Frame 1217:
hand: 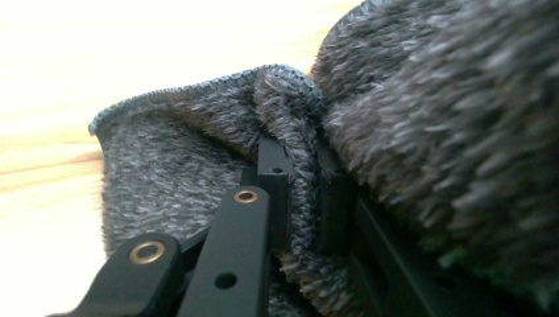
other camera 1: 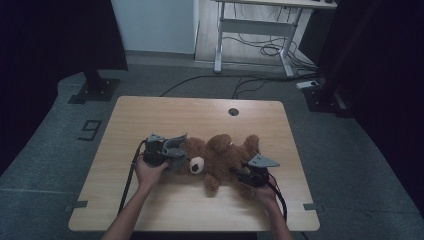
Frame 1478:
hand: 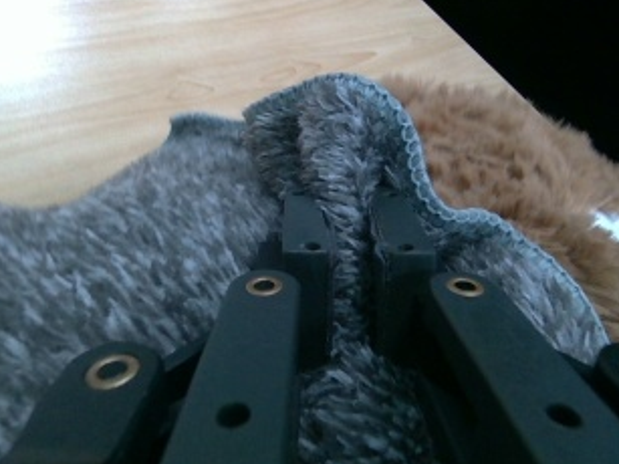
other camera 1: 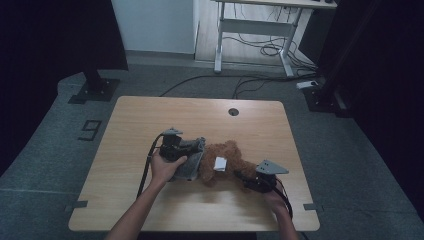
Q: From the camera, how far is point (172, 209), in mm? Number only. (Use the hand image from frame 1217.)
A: 112
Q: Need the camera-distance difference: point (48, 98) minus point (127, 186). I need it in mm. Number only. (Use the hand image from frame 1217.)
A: 39
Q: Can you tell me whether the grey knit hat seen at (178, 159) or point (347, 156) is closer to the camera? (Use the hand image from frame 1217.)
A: point (347, 156)
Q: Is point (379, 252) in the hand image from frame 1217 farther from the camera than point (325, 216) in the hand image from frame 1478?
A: No.
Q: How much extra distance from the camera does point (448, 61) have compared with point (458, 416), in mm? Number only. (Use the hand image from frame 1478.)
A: 363
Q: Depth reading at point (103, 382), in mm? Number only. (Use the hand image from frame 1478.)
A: 59
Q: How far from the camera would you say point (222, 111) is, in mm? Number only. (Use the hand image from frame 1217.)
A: 123
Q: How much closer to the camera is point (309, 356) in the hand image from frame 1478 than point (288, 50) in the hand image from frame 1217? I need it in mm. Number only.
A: 164
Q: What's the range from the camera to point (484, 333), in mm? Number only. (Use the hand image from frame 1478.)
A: 65
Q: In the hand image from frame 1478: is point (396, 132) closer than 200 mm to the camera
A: Yes.
